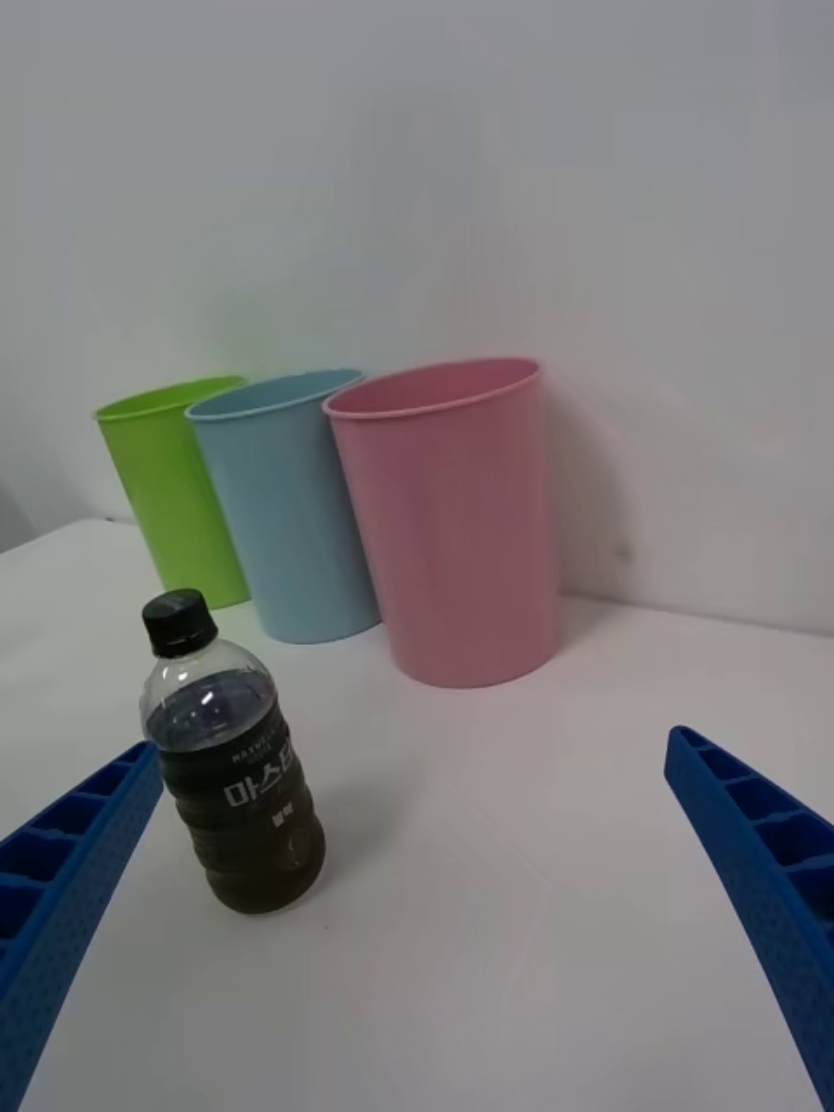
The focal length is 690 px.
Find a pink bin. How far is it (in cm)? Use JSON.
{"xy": [450, 496], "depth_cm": 45.7}
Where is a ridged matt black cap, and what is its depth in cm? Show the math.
Pixel: (172, 622)
Opposite edges: (149, 632), (210, 612)
Size in the image = sqrt((210 - 149)^2 + (632 - 612)^2) = 64 px
Real size: about 2.9 cm
Depth = focal length * real size / size in the image = 690 * 2.9 / 64 = 31.3 cm
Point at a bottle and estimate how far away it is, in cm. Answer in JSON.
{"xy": [221, 735], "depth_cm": 32.5}
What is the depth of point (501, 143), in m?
0.491
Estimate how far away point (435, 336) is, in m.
0.595
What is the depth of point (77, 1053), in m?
0.322
